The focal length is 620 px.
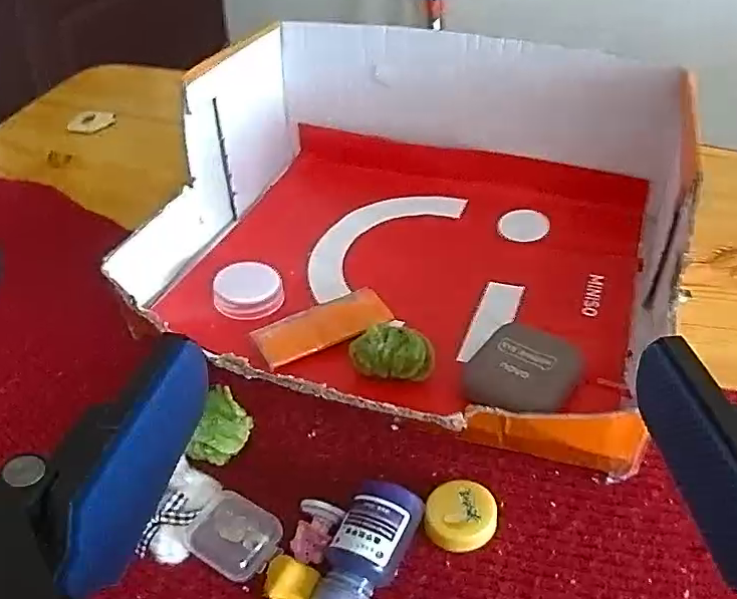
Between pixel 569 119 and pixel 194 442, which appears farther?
pixel 569 119

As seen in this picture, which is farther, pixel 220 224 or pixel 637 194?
pixel 220 224

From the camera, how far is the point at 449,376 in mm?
302

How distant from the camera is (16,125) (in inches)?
22.15

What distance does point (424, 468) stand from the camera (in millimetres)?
271

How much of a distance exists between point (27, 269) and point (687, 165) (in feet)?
1.339

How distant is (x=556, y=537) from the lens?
23.9 centimetres

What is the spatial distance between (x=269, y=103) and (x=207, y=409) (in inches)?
9.27

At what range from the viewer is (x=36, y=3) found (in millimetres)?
1057

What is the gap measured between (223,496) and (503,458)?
4.85 inches

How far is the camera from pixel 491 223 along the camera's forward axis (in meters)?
0.390

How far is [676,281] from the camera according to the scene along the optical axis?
0.841 ft

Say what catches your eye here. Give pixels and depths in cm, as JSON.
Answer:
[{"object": "purple bottle", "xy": [374, 545], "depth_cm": 22.1}, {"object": "yellow cap", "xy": [461, 517], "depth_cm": 23.9}, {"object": "grey case", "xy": [521, 361], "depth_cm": 27.7}]

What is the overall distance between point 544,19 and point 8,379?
1.274 metres

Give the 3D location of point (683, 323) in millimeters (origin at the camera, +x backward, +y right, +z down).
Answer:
(-320, 176, 20)

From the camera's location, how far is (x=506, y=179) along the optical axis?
40.3 cm

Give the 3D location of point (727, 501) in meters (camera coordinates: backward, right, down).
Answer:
(-0.074, 0.049, 0.031)

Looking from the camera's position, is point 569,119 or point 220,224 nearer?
point 569,119
